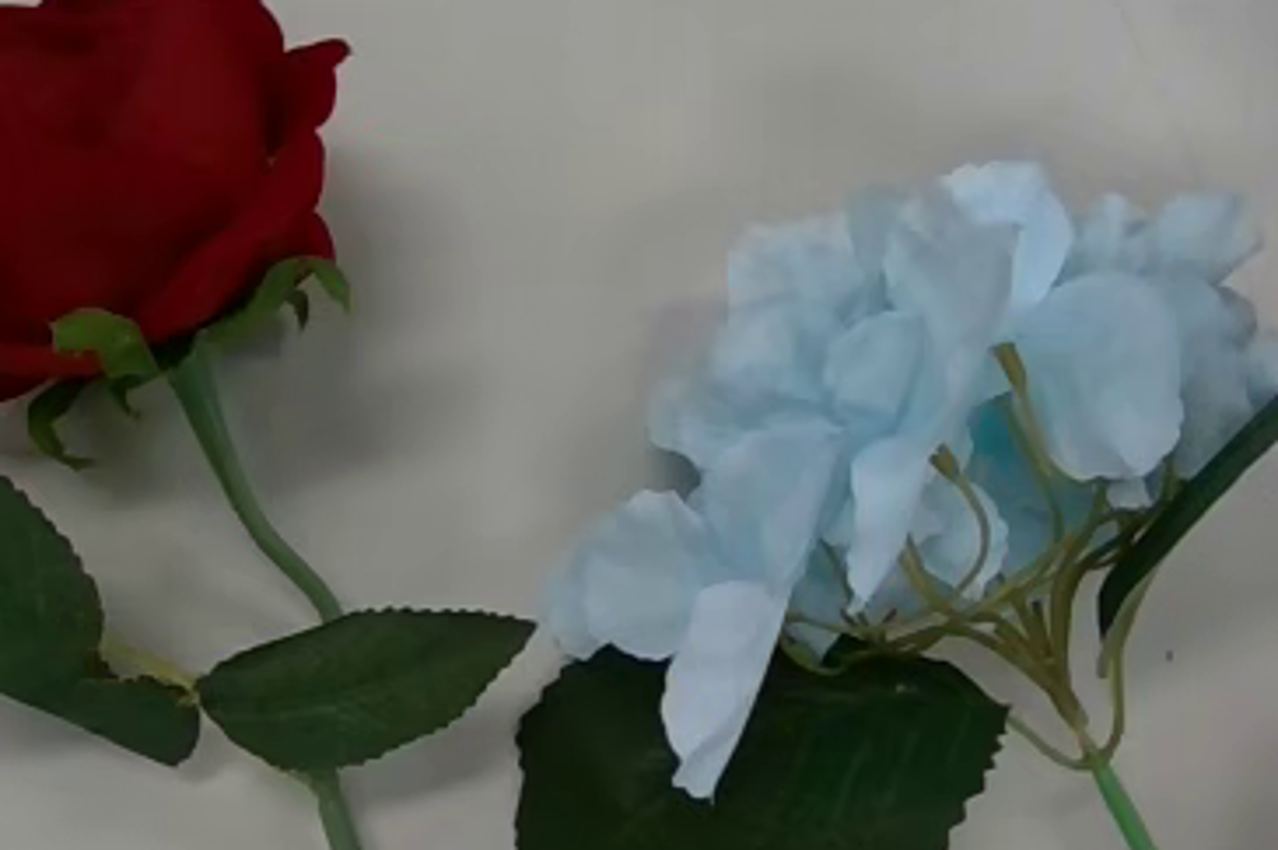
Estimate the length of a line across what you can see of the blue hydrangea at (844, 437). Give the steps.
True size ~ 15.4 cm
Edges: (555, 629), (1209, 196)
Size in pixels = sqrt((1209 - 555)**2 + (629 - 196)**2) = 784 px
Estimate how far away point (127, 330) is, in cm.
21.9
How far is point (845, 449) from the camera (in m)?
0.23
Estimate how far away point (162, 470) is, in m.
0.28
